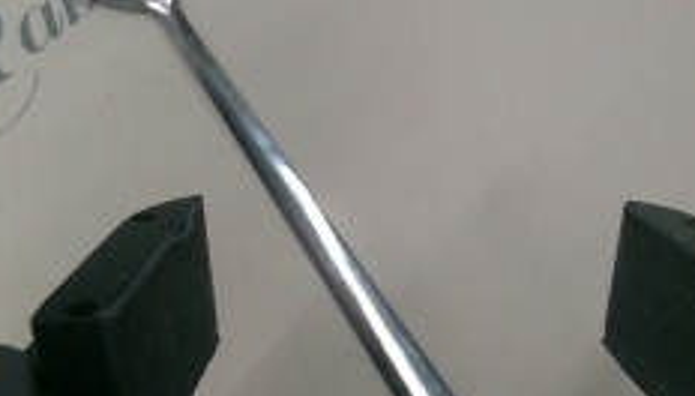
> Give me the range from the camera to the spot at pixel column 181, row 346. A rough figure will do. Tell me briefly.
9 cm from the camera.
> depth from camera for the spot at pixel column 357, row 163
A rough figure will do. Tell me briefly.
15 cm from the camera.
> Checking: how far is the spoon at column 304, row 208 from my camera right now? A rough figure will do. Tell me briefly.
14 cm or so.
